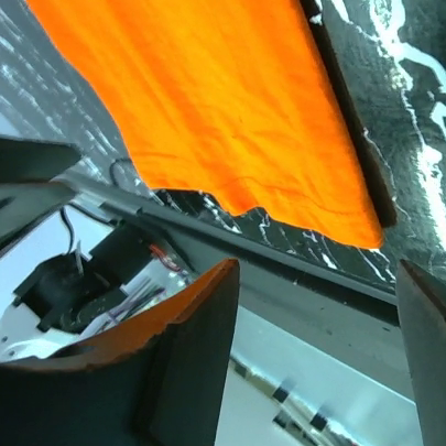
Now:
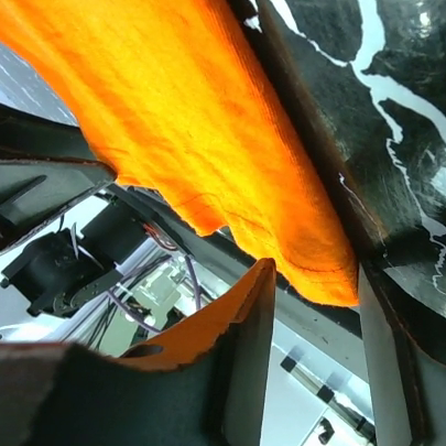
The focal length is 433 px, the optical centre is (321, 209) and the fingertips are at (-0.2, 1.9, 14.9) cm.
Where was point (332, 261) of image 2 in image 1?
[358, 204]
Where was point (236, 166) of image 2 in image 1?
[279, 141]
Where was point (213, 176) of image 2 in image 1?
[254, 156]
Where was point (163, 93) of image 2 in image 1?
[227, 84]
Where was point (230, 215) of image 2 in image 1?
[267, 188]
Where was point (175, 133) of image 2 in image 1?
[227, 121]
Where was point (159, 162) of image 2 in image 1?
[207, 149]
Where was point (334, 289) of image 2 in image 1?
[359, 230]
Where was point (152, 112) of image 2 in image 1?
[209, 105]
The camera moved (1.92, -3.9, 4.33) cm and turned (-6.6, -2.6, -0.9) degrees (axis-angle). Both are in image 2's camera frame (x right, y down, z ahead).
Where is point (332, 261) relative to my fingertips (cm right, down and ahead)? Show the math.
In image 1: (358, 204)
Lens distortion: small
Corrected for the turn = (358, 204) rotated by (6.6, 2.6, 0.9) degrees = (379, 154)
Shift in y = 154 - 261 = -107 px
Pixels from centre = 154 - 209 = -55 px
Depth = (focal length * move down - pixels from centre * move ahead) / shift = (433 * (-3.9) - (-55) * 4.33) / (-107) = (-1688.7 - (-238.15)) / (-107) = -1450.55 / (-107) = 13.6 cm
Right of the camera = (x - centre x) * depth / focal length = (332 - 321) * 13.6 / 433 = 0.3 cm
Down from the camera = (y - centre y) * depth / focal length = (261 - 209) * 13.6 / 433 = 1.6 cm
From the fingertips = (right, down, depth) - fingertips = (0.3, 1.6, 13.6) - (-0.2, 1.9, 14.9) = (0.5, -0.3, -1.3) cm
Between the fingers? maybe
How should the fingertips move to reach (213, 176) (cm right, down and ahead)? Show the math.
In image 1: (254, 156)
Lens distortion: small
Corrected for the turn = (254, 156) rotated by (6.6, 2.6, 0.9) degrees = (274, 104)
Shift in y = 104 - 176 = -72 px
Pixels from centre = 104 - 209 = -105 px
Depth = (focal length * move down - pixels from centre * move ahead) / shift = (433 * (-3.9) - (-105) * 4.33) / (-72) = (-1688.7 - (-454.65)) / (-72) = -1234.05 / (-72) = 17.1 cm
Right of the camera = (x - centre x) * depth / focal length = (213 - 321) * 17.1 / 433 = -4.3 cm
Down from the camera = (y - centre y) * depth / focal length = (176 - 209) * 17.1 / 433 = -1.3 cm
From the fingertips = (right, down, depth) - fingertips = (-4.3, -1.3, 17.1) - (-0.2, 1.9, 14.9) = (-4.1, -3.2, 2.2) cm
Between the fingers? no
